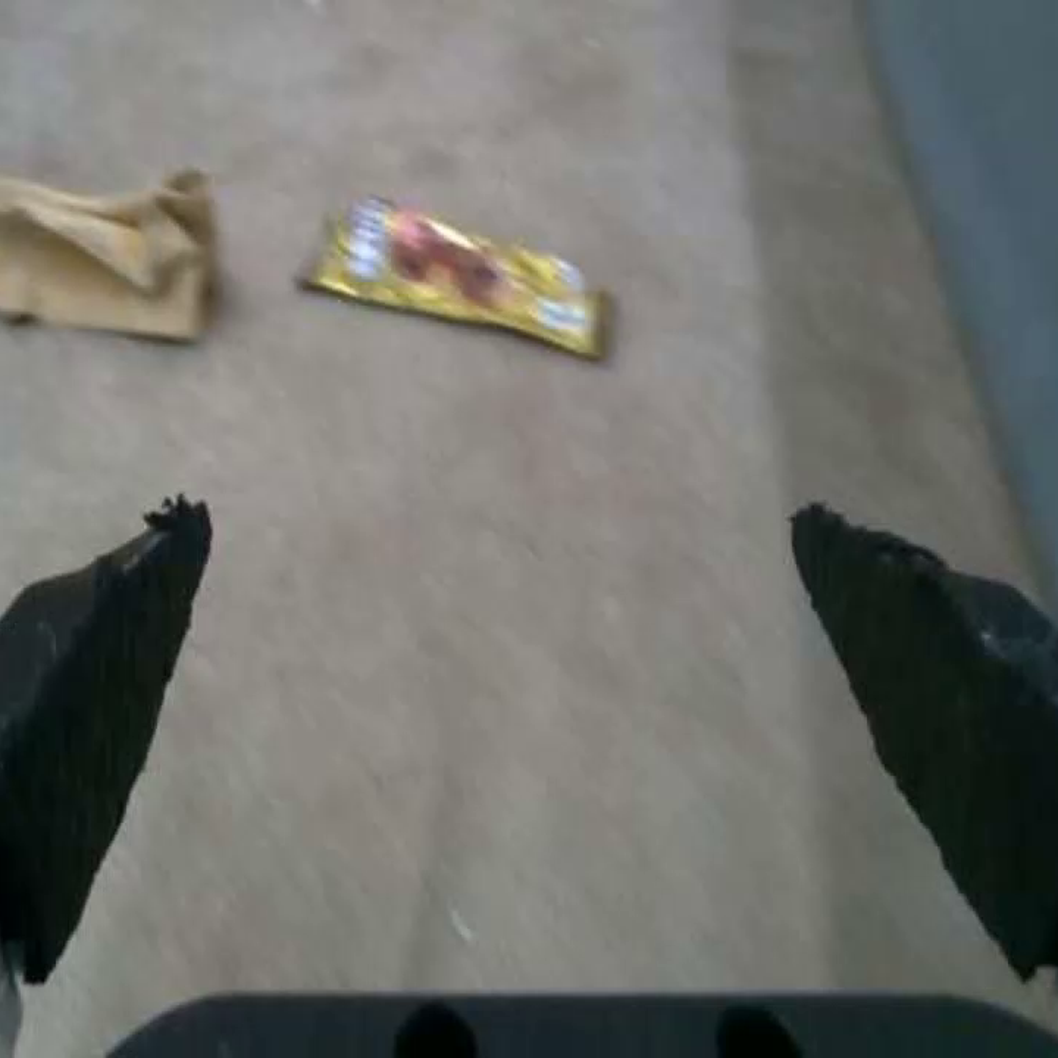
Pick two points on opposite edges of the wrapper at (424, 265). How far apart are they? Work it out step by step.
Physical size ≈ 19.6 cm
Endpoints: (325, 237), (604, 317)
Size in the image = √((604 − 325)² + (317 − 237)²) = 290 px
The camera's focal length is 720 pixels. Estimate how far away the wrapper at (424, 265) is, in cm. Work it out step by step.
Depth = focal length × physical size ÷ size in the image = 720 × 19.6 ÷ 290 = 48.7 cm
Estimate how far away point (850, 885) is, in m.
0.286
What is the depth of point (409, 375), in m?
0.440
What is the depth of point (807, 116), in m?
0.607
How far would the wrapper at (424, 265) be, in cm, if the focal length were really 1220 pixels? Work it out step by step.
Depth = focal length × physical size ÷ size in the image = 1220 × 19.6 ÷ 290 = 82.5 cm
